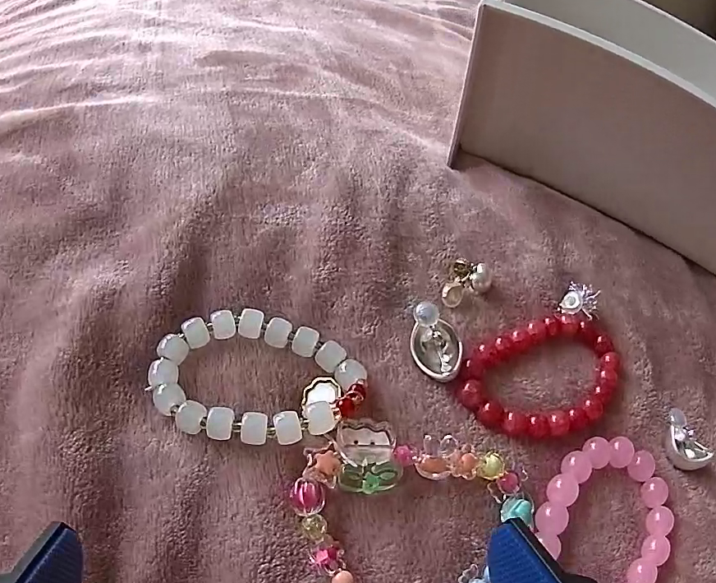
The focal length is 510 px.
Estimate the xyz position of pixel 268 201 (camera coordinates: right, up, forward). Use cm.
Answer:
(-3.8, 4.0, 21.5)

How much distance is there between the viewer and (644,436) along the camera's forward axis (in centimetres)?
18.1

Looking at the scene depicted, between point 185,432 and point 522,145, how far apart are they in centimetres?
22.4

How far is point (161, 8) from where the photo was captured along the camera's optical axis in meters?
0.355

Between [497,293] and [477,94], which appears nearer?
[497,293]

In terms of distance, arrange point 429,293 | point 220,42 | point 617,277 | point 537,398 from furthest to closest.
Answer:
1. point 220,42
2. point 617,277
3. point 429,293
4. point 537,398

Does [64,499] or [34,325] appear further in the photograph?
[34,325]

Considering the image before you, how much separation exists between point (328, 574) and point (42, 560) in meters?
0.082

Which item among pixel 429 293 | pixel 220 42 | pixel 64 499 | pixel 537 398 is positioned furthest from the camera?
pixel 220 42

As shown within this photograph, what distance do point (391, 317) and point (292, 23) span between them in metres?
0.278

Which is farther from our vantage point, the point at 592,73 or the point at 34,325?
the point at 592,73

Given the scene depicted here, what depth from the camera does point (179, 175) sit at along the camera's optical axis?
21.5 centimetres

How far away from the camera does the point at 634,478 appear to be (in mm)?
169

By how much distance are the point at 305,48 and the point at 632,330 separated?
10.46 inches

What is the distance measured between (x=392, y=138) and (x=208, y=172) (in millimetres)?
101

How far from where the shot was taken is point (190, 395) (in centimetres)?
15.5

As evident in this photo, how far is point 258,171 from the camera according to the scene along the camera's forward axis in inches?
8.88

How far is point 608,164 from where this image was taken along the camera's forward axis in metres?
0.244

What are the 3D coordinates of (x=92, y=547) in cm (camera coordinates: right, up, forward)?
(-7.5, -7.1, 11.5)

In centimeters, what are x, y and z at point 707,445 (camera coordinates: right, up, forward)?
(16.4, -5.9, 18.3)

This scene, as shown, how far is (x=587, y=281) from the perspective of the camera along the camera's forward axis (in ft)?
0.750

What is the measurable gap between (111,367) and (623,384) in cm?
20.3

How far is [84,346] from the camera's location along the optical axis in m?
0.154
